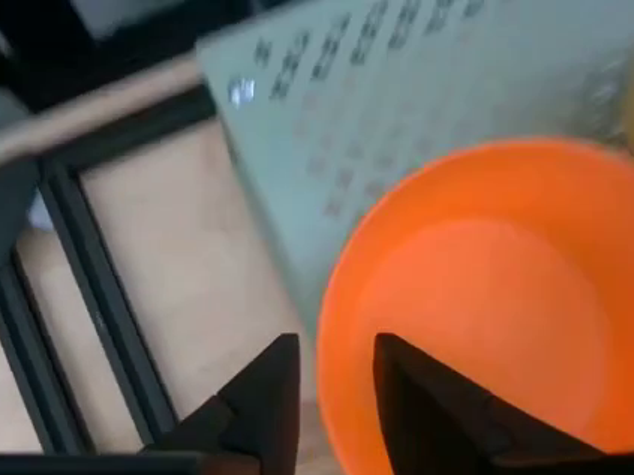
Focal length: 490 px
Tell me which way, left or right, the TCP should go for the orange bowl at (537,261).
For the orange bowl at (537,261), it's right.
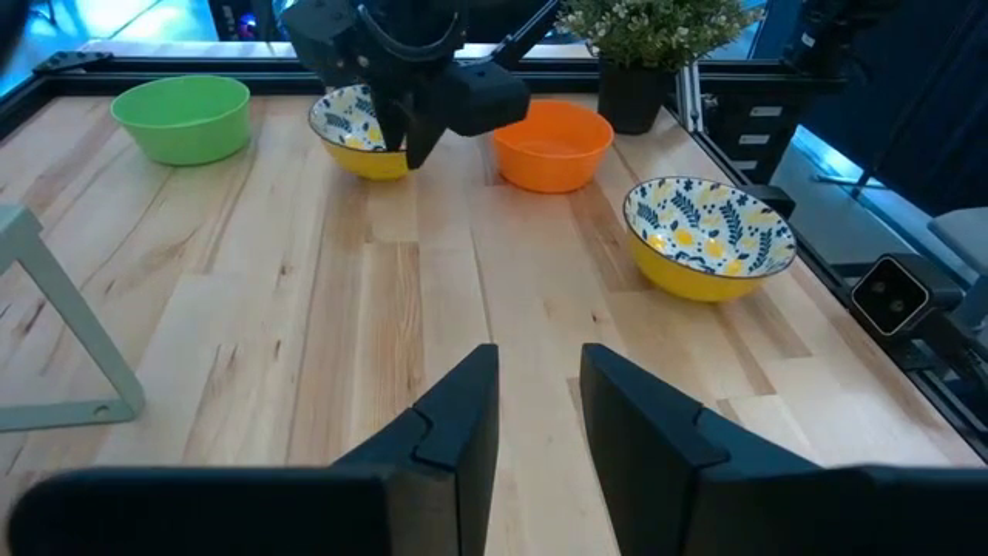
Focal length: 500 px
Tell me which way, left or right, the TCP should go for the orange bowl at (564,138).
For the orange bowl at (564,138), it's right.
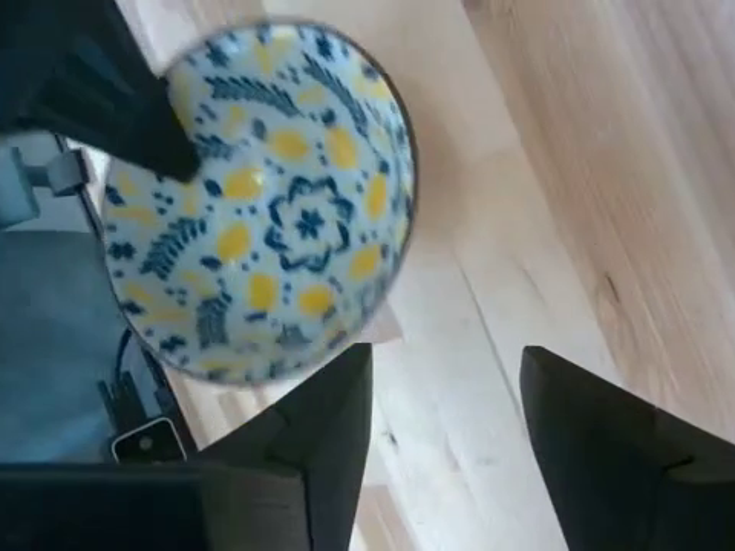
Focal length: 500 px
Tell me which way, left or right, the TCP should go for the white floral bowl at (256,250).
For the white floral bowl at (256,250), it's left.
